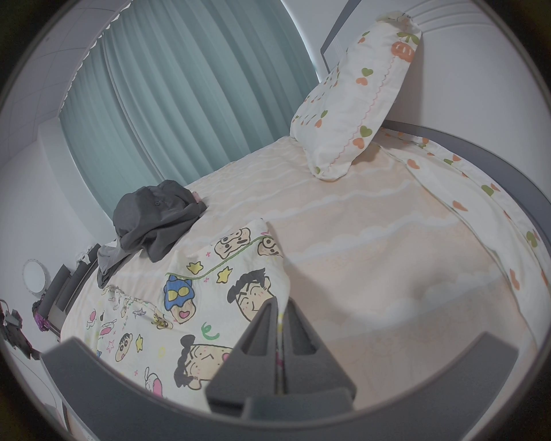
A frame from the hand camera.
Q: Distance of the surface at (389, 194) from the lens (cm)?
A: The depth is 16.3 cm.
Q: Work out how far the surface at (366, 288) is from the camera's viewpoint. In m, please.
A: 0.095 m from the camera.
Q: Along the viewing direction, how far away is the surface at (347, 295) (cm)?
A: About 9.8 cm.
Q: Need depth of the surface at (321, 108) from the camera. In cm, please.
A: I'd say 30.7 cm.
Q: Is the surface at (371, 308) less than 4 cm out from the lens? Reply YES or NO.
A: NO
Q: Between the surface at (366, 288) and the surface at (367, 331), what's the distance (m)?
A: They're about 0.032 m apart.
